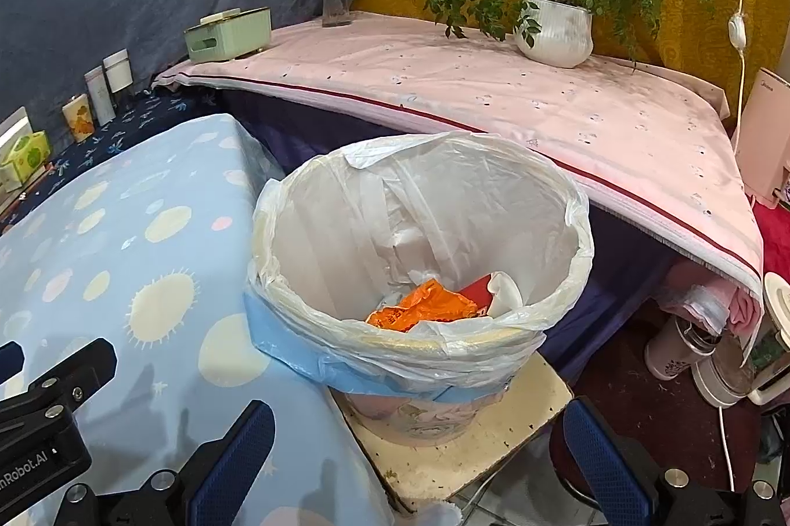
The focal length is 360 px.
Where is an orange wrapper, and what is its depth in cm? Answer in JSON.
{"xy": [429, 303], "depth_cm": 35.8}
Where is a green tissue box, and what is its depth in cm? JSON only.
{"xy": [226, 35], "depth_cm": 51.7}
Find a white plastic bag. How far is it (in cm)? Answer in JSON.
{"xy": [371, 218], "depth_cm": 36.6}
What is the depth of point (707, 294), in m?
0.261
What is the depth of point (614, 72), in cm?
59.3
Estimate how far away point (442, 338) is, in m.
0.178
